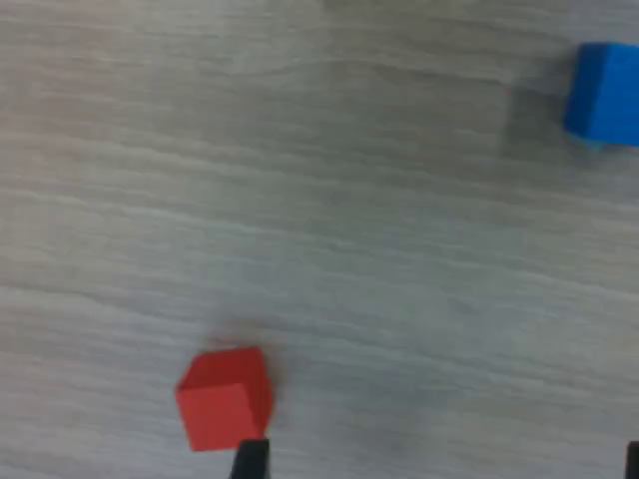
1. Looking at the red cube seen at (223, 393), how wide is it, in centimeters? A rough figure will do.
3
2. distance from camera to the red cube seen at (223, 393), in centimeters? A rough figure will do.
21
